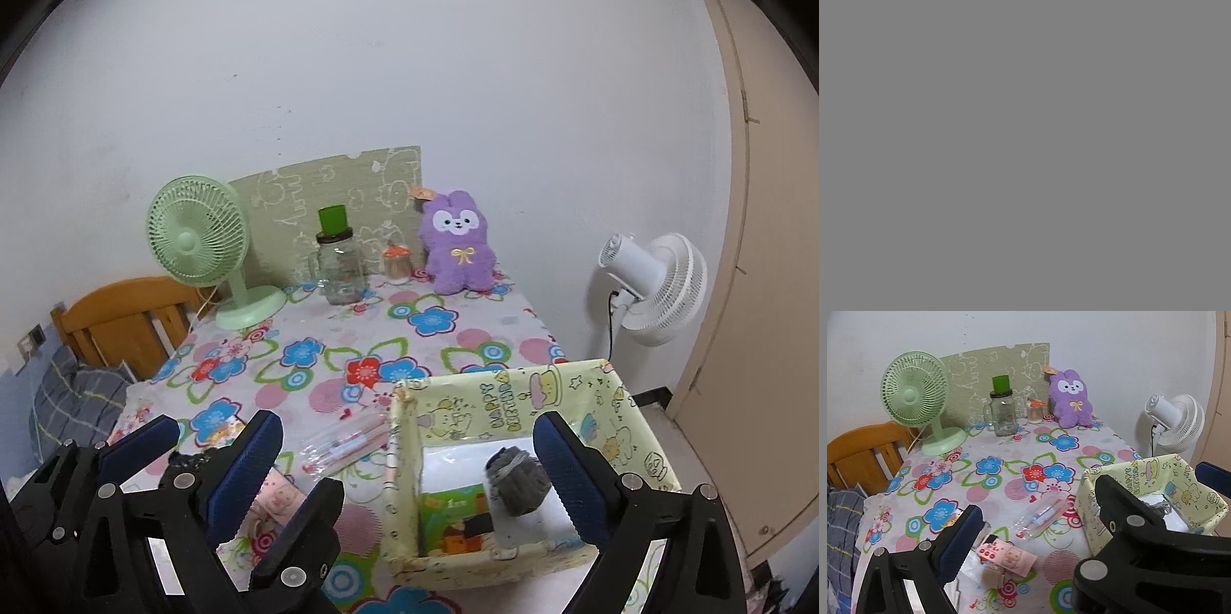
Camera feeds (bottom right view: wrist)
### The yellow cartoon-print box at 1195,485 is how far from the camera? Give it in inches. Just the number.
9.5

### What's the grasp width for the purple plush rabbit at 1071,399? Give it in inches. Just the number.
4.5

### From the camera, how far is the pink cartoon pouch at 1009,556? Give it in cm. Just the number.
23.9

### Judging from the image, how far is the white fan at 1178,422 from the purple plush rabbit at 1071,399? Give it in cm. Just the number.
48.5

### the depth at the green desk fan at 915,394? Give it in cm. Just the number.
35.3

